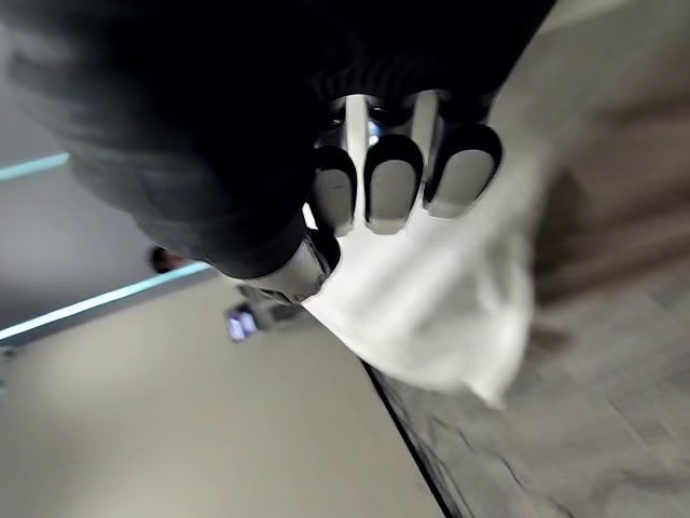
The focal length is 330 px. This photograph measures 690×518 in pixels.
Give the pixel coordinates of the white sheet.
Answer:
[431,302]

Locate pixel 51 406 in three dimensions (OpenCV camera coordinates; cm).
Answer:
(-132.8, 62.9, 149.4)

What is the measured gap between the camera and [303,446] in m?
1.297

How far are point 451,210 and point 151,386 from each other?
1744mm

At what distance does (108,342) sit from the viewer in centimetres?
167.2

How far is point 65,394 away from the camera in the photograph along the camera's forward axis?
5.002 feet

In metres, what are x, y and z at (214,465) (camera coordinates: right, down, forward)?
(-0.486, 0.772, 1.289)

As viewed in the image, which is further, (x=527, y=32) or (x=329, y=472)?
(x=329, y=472)

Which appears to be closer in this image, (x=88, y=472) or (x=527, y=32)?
(x=527, y=32)

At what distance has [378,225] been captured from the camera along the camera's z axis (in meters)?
0.128

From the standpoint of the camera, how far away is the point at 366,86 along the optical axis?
0.213 feet

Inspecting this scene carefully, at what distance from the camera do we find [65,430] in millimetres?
1424

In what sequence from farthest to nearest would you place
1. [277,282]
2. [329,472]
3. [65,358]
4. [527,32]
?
[65,358], [329,472], [277,282], [527,32]

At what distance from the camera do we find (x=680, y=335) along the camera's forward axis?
26.7 centimetres

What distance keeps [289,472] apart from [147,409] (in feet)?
2.331

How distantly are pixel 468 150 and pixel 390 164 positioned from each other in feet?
0.074

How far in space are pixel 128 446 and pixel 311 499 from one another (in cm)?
80.7

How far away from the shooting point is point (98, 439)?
138.9 centimetres
